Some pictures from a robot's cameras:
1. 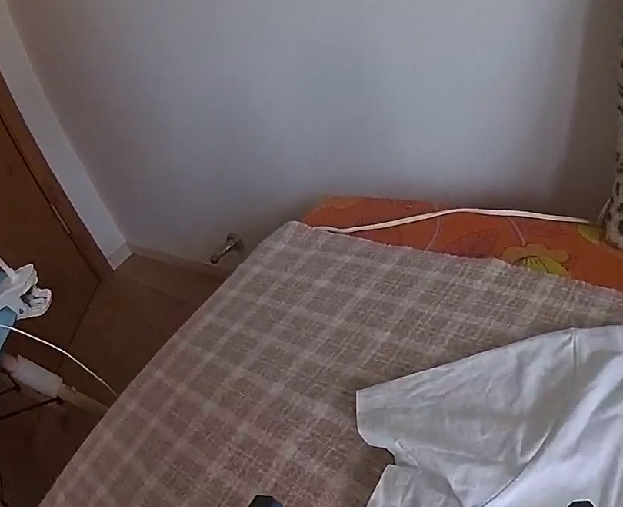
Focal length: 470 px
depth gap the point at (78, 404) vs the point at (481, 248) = 45.4 cm
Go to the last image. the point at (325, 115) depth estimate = 66.1 cm
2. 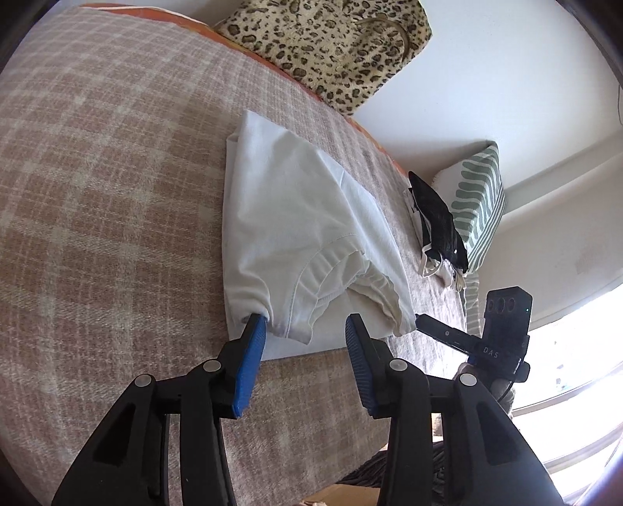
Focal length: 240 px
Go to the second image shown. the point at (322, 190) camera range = 19.4 cm
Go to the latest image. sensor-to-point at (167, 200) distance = 13.8 cm
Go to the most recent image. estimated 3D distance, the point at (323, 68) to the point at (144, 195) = 45.8 cm
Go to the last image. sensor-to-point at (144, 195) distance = 12.7 cm
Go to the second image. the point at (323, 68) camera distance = 38.3 cm
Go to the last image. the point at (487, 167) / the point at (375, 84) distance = 61.8 cm
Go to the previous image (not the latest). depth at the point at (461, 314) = 35.2 cm
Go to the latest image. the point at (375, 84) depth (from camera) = 42.7 cm
